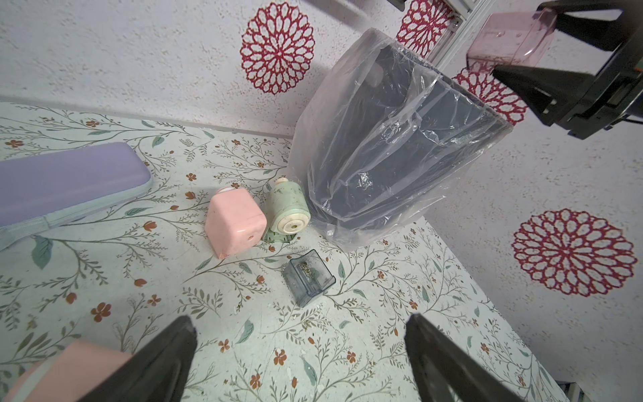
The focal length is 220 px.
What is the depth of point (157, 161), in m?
0.369
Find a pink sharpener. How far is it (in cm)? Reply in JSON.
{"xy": [234, 221], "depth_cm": 26.9}
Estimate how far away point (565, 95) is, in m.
0.198
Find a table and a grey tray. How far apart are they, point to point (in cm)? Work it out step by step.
Table: pixel (348, 348), depth ≈ 30.9 cm
Grey tray: pixel (308, 278), depth ≈ 34.8 cm
Gap across the image ≈ 9.4 cm
Depth gap = 34.8 - 30.9 = 3.9 cm
Straight-line distance = √(gap across the image² + depth gap²) = √(9.4² + 3.9²) = 10.2 cm
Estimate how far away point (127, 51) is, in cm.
37.7
